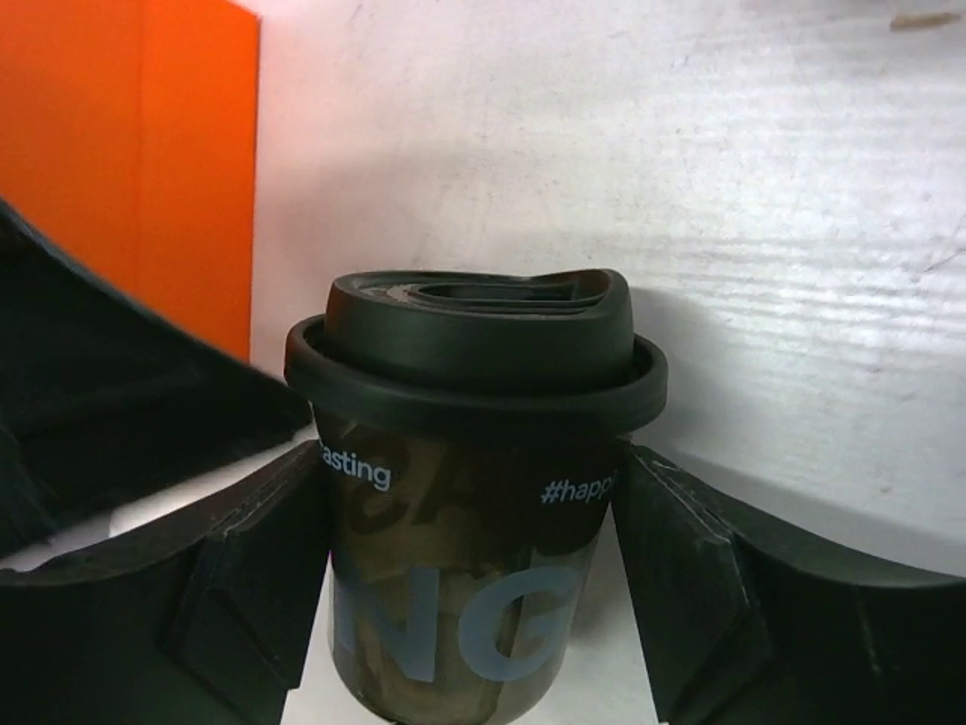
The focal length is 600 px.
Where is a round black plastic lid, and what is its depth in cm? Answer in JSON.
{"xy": [420, 354], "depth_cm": 10.8}
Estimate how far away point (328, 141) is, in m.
0.263
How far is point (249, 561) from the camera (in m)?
0.095
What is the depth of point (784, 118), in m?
0.146
